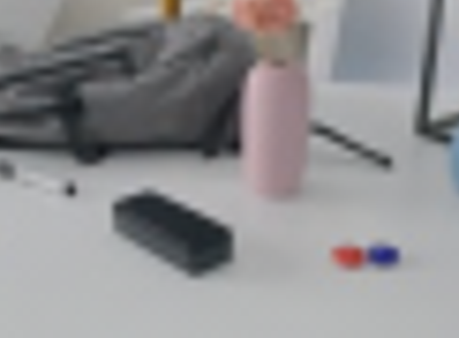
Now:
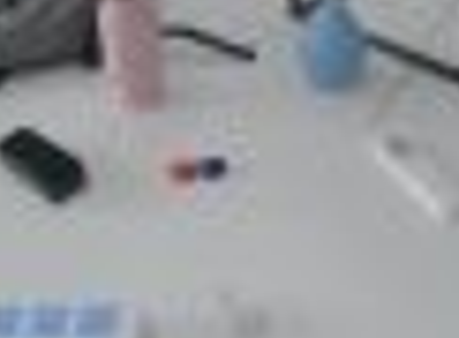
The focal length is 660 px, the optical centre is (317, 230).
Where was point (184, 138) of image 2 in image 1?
[337, 228]
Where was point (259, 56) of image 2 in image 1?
[396, 165]
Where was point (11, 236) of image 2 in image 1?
[138, 301]
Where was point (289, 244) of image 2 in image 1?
out of view
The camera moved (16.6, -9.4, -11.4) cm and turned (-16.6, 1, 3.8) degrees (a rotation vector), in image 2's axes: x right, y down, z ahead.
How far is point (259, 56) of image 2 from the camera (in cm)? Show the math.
In image 1: (396, 165)
Lens distortion: too large to triangulate
Estimated depth ≈ 96.2 cm
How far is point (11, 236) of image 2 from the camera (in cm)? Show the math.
In image 1: (138, 301)
Lens distortion: too large to triangulate
Estimated depth ≈ 65.7 cm
